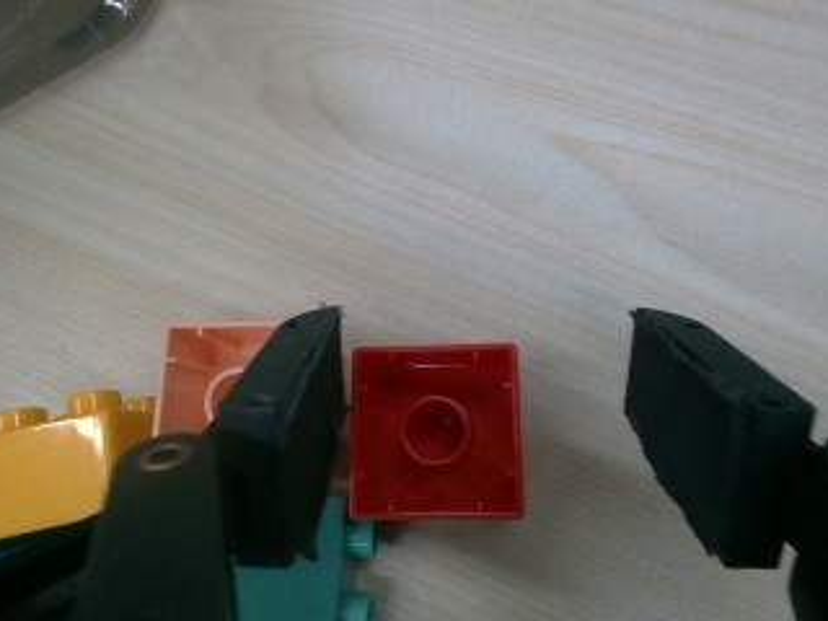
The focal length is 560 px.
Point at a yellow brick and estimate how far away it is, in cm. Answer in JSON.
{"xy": [19, 472], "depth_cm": 10.1}
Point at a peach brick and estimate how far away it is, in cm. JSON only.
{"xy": [195, 371], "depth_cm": 11.4}
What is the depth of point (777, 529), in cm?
7.0
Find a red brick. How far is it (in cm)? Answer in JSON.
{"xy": [438, 430], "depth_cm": 10.8}
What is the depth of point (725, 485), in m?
0.070
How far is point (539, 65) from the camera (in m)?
0.146
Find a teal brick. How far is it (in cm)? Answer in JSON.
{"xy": [306, 588], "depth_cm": 10.3}
